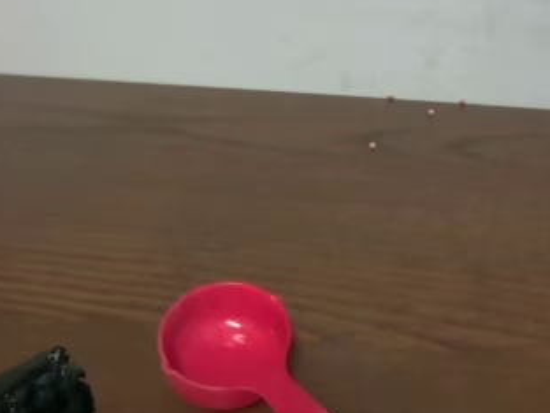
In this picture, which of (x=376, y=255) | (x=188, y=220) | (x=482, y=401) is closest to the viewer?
(x=482, y=401)

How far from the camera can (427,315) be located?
32.9 cm

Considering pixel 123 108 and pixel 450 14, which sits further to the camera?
pixel 123 108

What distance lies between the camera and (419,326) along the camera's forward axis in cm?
32.3

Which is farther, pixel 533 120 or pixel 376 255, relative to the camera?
pixel 533 120

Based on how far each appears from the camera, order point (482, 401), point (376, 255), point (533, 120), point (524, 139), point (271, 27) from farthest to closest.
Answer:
point (271, 27), point (533, 120), point (524, 139), point (376, 255), point (482, 401)

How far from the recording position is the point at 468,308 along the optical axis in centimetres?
33.3

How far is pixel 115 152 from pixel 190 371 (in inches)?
10.84

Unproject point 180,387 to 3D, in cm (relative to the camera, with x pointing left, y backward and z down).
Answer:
(4.2, -27.2, 8.3)

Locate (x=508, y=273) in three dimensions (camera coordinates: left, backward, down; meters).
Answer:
(-0.152, -0.356, 0.044)

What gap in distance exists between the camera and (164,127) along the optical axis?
0.553 meters

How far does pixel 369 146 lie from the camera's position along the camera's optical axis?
50.7 cm

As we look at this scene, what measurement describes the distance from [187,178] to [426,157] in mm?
203

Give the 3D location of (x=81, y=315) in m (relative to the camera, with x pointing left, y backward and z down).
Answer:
(0.109, -0.349, 0.062)

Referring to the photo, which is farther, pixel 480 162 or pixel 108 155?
pixel 108 155

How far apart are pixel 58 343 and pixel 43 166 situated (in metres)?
0.213

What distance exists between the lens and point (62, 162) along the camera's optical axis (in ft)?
1.654

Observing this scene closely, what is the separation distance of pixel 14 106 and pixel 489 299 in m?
0.497

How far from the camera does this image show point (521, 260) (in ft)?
1.199

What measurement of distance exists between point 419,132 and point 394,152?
0.162 feet

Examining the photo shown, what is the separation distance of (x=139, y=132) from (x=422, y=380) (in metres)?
0.361

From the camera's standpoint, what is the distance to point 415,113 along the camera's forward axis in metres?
0.563

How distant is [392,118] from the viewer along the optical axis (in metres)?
0.557
